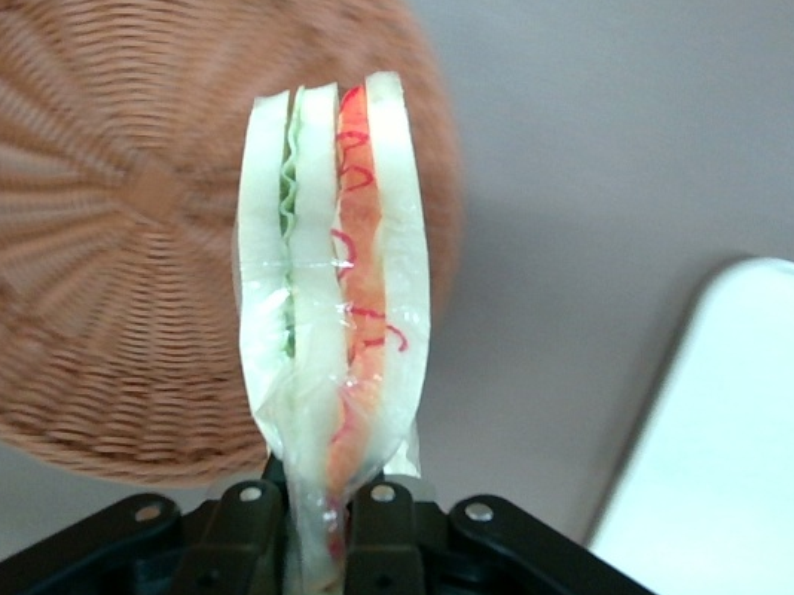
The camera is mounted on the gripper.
Operator: Where in the image do you see the wrapped triangular white-bread sandwich, and how far from the camera (in cm)? It may not be in the frame, in which case answer "missing".
Robot: (333, 347), 12.9 centimeters
